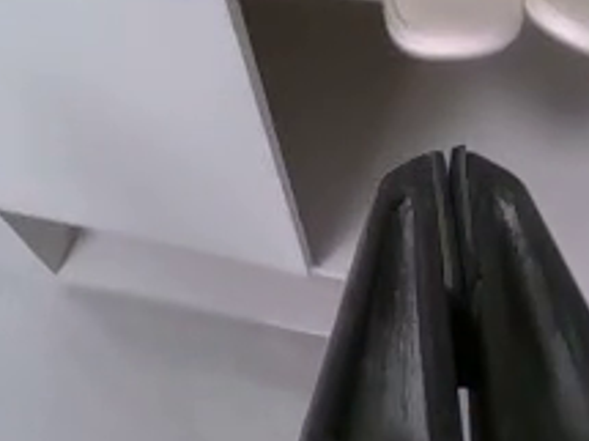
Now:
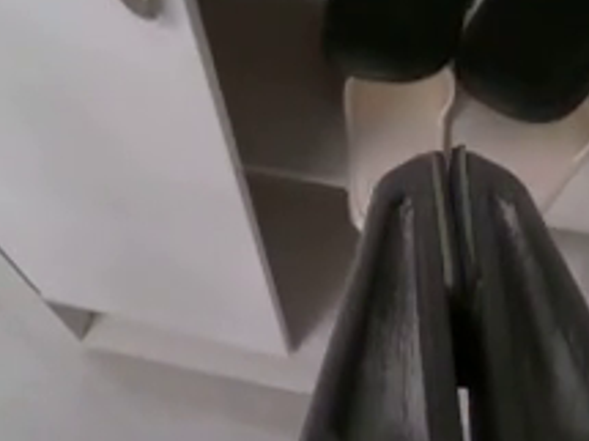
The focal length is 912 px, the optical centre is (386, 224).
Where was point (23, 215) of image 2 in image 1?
out of view
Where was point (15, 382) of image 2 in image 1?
out of view
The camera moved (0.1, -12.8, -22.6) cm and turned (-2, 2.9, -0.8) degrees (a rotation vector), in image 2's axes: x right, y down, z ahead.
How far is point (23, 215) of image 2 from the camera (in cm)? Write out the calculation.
Same point in image 1: out of view, so can't triangulate
Depth ≈ 75.3 cm
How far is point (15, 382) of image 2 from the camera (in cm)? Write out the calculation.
Same point in image 1: out of view, so can't triangulate
Depth ≈ 109.3 cm
